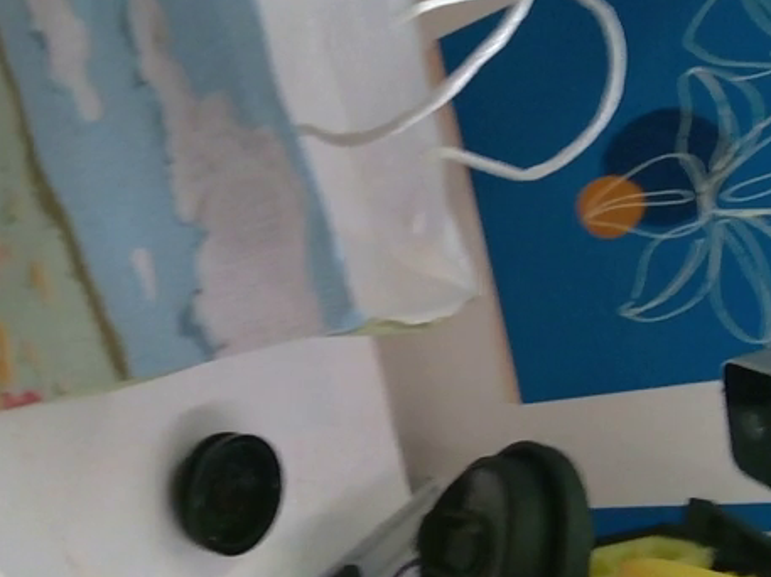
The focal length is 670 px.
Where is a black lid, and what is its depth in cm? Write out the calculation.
Position in the image: (228, 485)
Edge pixels: (227, 434), (227, 555)
Size in the image = 555 - 434 = 121 px
True size ~ 8.8 cm
Distance from the camera = focal length * true size / size in the image = 670 * 8.8 / 121 = 48.7 cm
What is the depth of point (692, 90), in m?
0.609
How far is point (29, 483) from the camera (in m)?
0.400
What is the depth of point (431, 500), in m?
0.803
